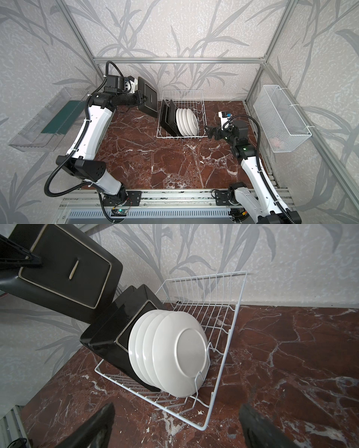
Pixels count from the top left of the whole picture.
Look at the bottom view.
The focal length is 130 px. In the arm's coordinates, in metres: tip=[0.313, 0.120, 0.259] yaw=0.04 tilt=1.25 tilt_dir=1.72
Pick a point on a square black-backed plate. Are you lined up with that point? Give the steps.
Square black-backed plate: at (64, 268)
Going straight down, the gripper lands at: (212, 445)
Offset right in the image ≈ -0.236 m
Offset up in the image ≈ 0.279 m
Image right, in the arm's axes = (cos(yaw), sin(yaw)) = (cos(0.04), sin(0.04)) = (0.999, 0.040)
Image up, in the arm's axes = (-sin(yaw), cos(yaw)) = (-0.040, 0.999)
Move = offset right × image right + offset up × image up = -0.236 × (0.999, 0.040) + 0.279 × (-0.040, 0.999) = (-0.247, 0.269) m
Target = tip + move = (0.313, 0.120) + (-0.247, 0.269) = (0.066, 0.389) m
Distance to move = √((-0.247)² + 0.269²) = 0.365 m
Lined up (within 0.02 m)? 0.365 ≥ 0.02, so no
